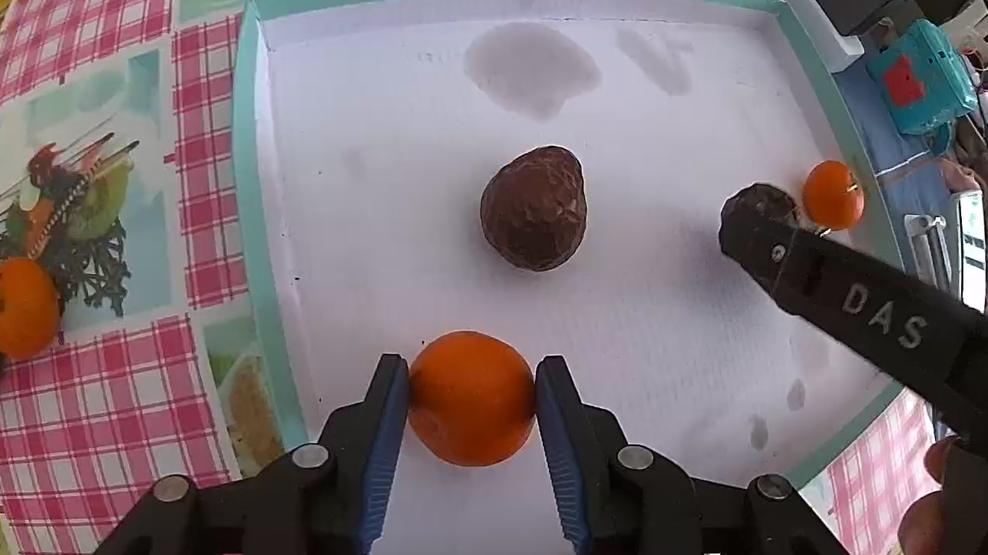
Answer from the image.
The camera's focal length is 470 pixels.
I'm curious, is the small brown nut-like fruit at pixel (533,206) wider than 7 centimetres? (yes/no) no
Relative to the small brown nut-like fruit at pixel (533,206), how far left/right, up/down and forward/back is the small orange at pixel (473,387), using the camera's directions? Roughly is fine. 2 centimetres to the left, then 4 centimetres down, then 3 centimetres back
